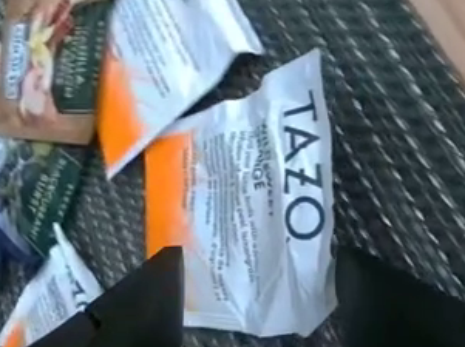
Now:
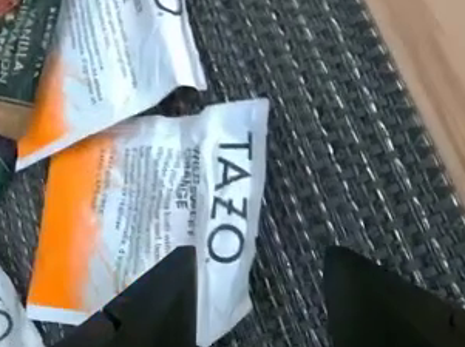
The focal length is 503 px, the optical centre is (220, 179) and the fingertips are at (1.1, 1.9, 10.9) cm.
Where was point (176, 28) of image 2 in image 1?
[223, 3]
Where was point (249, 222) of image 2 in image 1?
[325, 190]
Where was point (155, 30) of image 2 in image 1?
[203, 11]
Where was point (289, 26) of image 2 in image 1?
out of view
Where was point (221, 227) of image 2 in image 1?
[297, 201]
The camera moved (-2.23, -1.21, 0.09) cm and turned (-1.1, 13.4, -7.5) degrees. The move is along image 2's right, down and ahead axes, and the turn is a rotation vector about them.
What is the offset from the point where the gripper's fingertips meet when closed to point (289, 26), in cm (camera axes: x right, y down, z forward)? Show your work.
Match in image 1: out of view, so can't triangulate
Depth by eye ~ 14.3 cm
Right of the camera = (x - centre x) * depth / focal length = (289 - 220) * 14.3 / 503 = 2.0 cm
Down from the camera = (y - centre y) * depth / focal length = (26 - 179) * 14.3 / 503 = -4.3 cm
Offset = (right, down, depth) - fingertips = (2.0, -4.3, 14.3) - (1.1, 1.9, 10.9) = (0.9, -6.2, 3.4) cm
Between the fingers? no
